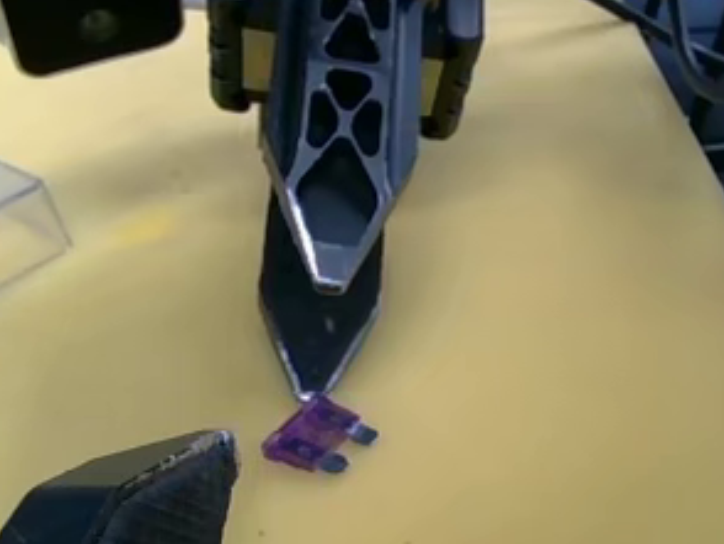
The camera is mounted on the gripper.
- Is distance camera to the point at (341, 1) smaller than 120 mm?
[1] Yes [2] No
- 2
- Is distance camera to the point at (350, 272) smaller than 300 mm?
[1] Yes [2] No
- 1
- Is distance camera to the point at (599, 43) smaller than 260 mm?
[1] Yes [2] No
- 2
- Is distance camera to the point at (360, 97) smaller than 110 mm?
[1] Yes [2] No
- 2
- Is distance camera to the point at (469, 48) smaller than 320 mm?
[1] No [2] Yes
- 2
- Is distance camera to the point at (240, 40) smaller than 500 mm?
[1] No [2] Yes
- 2
